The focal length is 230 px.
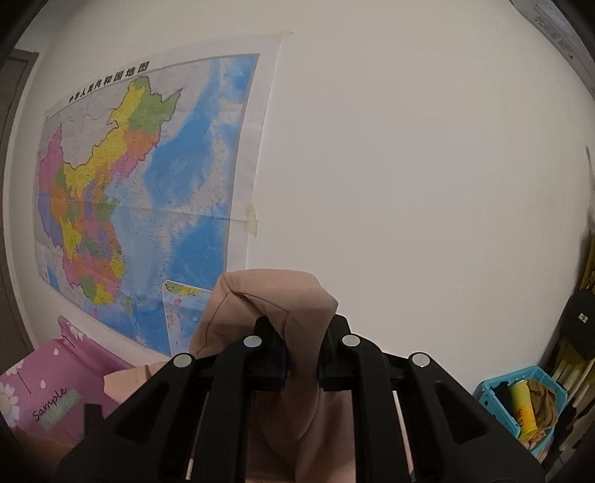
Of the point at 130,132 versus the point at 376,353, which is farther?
the point at 130,132

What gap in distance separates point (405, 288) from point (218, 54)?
51.6 cm

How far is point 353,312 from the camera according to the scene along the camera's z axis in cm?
34.0

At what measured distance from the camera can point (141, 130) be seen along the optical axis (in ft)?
1.04

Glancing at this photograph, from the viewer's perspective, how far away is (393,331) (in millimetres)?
340

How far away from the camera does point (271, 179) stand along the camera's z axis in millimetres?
321

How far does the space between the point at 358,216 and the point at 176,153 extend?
307 mm

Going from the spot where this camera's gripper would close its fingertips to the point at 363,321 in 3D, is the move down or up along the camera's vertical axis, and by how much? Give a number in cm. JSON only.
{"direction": "down", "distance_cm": 9.3}

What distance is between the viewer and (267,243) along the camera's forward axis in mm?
333

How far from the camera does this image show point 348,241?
326mm

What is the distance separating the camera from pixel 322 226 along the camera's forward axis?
0.33 m

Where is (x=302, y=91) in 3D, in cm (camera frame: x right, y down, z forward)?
(0.6, -22.7, 29.9)

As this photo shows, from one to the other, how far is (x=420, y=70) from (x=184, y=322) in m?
0.64

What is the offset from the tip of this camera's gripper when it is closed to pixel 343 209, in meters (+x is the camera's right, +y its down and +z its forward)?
(0.062, -0.080, 0.192)

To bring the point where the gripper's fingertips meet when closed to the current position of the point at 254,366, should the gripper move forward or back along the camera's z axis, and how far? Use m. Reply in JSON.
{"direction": "back", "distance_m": 0.054}

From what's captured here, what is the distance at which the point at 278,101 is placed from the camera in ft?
1.00

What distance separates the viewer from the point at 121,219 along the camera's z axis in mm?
342

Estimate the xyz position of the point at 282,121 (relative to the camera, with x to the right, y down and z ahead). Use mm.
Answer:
(-24, -176, 308)

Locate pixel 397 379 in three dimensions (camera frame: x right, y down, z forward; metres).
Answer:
(0.036, 0.051, 0.067)

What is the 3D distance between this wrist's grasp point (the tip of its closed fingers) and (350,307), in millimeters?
233

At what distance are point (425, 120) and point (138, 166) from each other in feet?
1.64

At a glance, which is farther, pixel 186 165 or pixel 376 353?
pixel 186 165

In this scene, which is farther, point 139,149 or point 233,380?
point 139,149

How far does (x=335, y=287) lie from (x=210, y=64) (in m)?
0.44

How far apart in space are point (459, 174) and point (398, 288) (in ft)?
0.71
